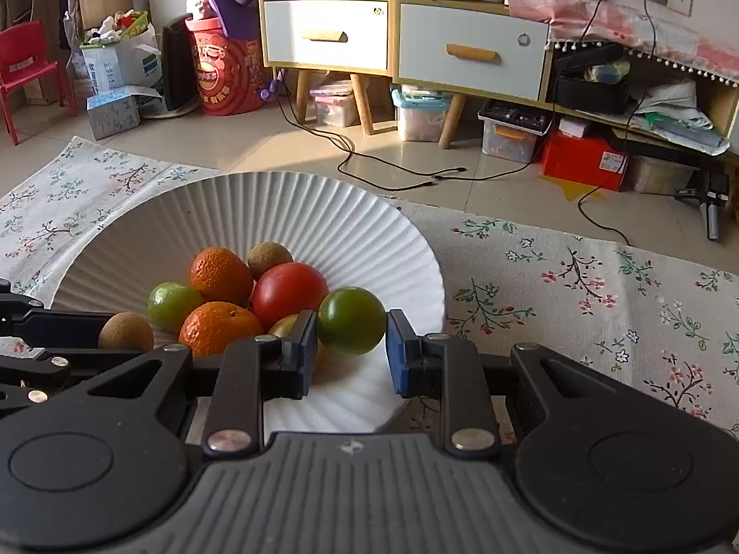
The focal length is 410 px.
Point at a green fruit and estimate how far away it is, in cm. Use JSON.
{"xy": [352, 313], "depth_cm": 14.0}
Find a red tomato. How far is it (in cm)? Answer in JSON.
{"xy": [290, 288], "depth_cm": 19.5}
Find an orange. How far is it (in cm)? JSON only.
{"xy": [219, 273], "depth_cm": 20.5}
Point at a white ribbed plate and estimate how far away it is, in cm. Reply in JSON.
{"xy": [333, 225], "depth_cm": 25.0}
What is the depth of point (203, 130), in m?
1.22
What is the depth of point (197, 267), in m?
0.21
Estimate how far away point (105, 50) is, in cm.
122.2
